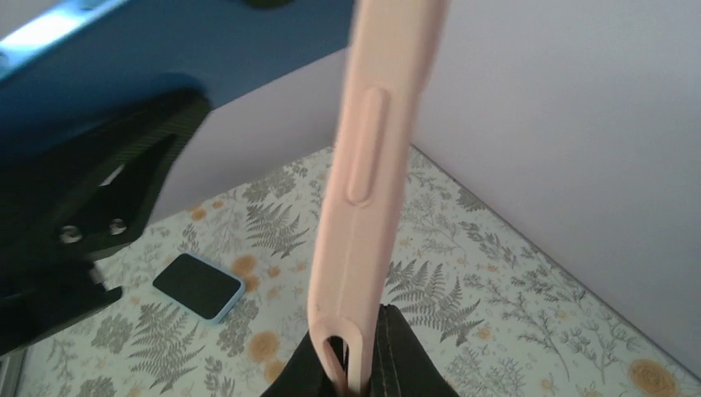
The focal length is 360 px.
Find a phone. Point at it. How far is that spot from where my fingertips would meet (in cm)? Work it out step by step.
Where the fingertips would meet: at (359, 328), depth ≈ 9.5 cm
Phone: at (207, 289), depth ≈ 52.4 cm
Ahead = object depth − fingertip depth = 52.4 − 9.5 = 42.9 cm
Right of the fingertips ≈ -21.5 cm
Down from the fingertips ≈ 9.6 cm
Total distance = √(ahead² + right² + down²) = √(42.9² + (-21.5)² + 9.6²) = 48.9 cm
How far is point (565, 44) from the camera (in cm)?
33.3
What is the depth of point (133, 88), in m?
0.090
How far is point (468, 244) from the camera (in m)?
0.516
